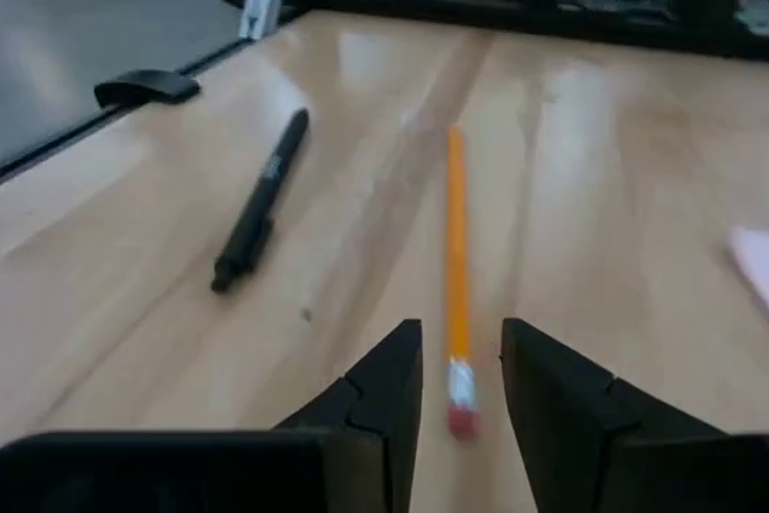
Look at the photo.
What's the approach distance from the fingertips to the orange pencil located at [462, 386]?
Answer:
1.4 centimetres
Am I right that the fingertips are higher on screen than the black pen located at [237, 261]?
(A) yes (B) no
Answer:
B
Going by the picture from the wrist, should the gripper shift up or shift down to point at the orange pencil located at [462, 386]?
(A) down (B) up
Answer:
A
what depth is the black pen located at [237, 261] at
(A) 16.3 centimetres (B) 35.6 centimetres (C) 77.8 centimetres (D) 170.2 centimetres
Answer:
A
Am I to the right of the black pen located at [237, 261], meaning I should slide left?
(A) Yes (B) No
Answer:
A
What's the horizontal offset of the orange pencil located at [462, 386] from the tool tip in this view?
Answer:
0.3 centimetres right
